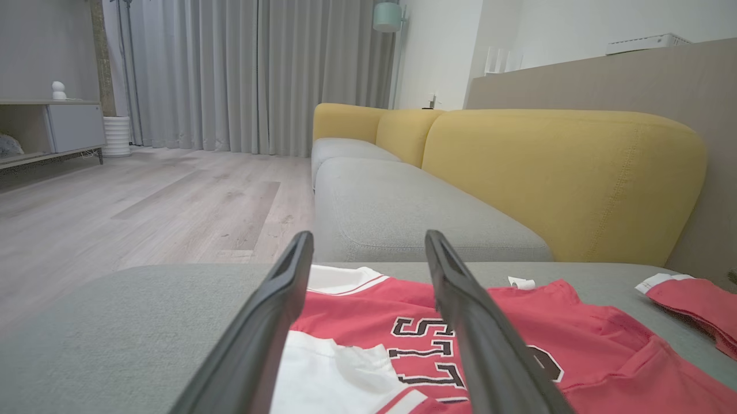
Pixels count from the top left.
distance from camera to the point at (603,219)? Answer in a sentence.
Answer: The camera is separated from the point at (603,219) by 64.4 cm.
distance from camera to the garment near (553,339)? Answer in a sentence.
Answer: The camera is separated from the garment near (553,339) by 28.1 cm.
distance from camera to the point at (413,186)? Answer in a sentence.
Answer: The camera is separated from the point at (413,186) by 97.7 cm.
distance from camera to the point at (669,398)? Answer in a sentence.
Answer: The camera is separated from the point at (669,398) by 22.2 cm.
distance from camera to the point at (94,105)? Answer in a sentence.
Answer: The camera is separated from the point at (94,105) by 200.7 cm.
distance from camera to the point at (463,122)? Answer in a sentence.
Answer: The camera is separated from the point at (463,122) by 126.5 cm.
